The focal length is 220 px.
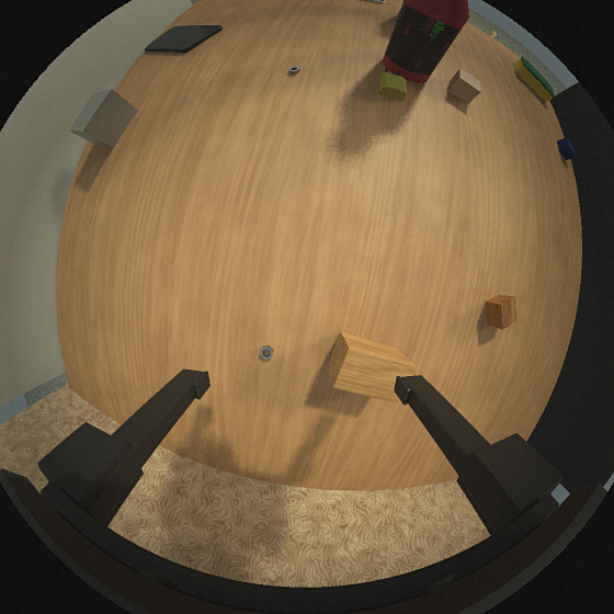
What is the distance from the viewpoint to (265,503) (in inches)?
6.61

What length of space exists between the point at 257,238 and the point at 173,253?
0.077m

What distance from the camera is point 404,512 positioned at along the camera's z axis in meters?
0.162

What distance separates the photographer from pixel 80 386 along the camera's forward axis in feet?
0.628

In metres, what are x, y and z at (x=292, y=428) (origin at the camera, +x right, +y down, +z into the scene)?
(-0.014, 0.114, 0.186)

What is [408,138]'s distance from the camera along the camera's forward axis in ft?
0.469

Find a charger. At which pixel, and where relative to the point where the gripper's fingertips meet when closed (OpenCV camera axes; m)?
(393, 86), offset (0.083, -0.245, 0.015)

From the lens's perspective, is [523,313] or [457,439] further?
[523,313]

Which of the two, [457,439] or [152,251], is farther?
[152,251]

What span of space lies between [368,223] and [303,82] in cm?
16.4

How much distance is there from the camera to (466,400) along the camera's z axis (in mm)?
181

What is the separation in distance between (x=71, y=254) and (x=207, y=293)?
233mm

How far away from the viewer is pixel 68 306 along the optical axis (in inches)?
6.78

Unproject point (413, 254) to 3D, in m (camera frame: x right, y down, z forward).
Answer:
(0.086, -0.042, 0.160)

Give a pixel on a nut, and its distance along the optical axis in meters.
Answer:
(263, 354), 0.171 meters

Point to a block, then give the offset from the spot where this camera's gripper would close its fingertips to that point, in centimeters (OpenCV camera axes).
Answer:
(367,367), offset (4.1, 0.0, 3.0)

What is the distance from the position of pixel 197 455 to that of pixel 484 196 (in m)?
0.421

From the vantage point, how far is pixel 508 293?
16.3 cm

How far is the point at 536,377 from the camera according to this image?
7.04 inches

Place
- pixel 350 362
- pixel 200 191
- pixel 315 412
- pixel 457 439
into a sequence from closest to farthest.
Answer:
pixel 457 439
pixel 350 362
pixel 200 191
pixel 315 412
